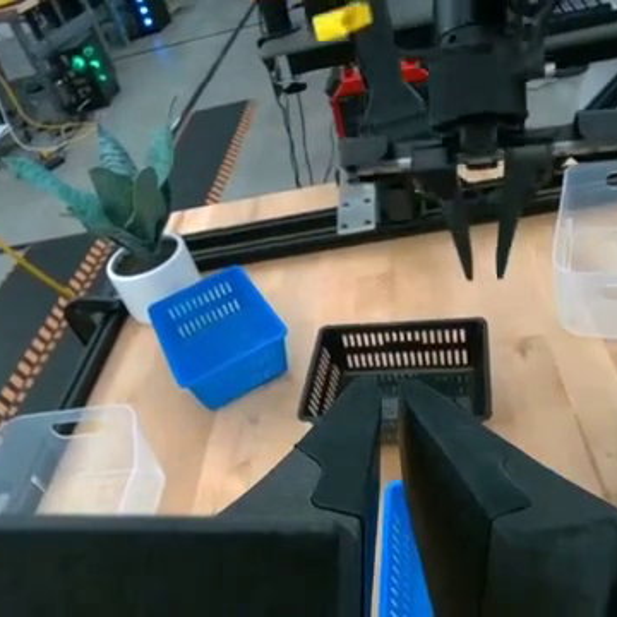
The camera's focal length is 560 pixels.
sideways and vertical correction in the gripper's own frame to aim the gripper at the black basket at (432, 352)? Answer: right by 7.7 centimetres / down by 15.4 centimetres
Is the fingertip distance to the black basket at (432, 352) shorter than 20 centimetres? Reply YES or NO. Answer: NO
